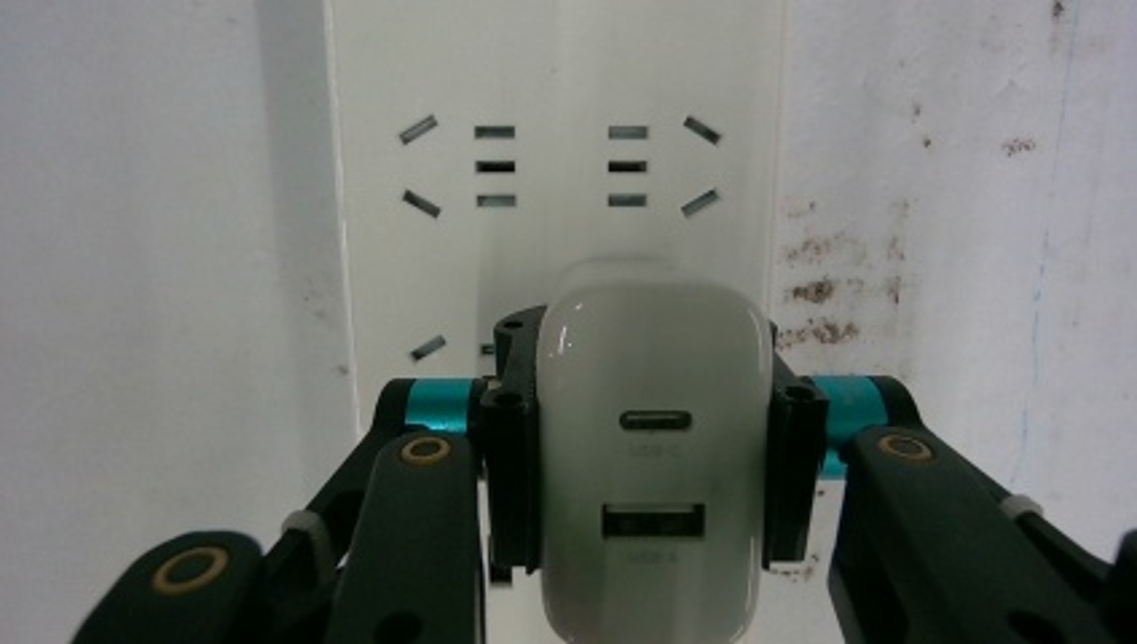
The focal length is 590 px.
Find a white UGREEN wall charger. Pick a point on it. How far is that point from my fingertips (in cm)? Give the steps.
Where the fingertips would meet: at (613, 355), depth ~ 11.2 cm
White UGREEN wall charger: at (652, 350), depth ~ 7.7 cm
Ahead = object depth - fingertip depth = 7.7 - 11.2 = -3.5 cm
Right of the fingertips ~ 0.2 cm
Down from the fingertips ~ -0.3 cm
Distance = sqrt(ahead**2 + right**2 + down**2) = sqrt((-3.5)**2 + 0.2**2 + (-0.3)**2) = 3.5 cm
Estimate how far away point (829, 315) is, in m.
0.148
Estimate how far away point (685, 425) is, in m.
0.079
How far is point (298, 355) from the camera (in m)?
0.144
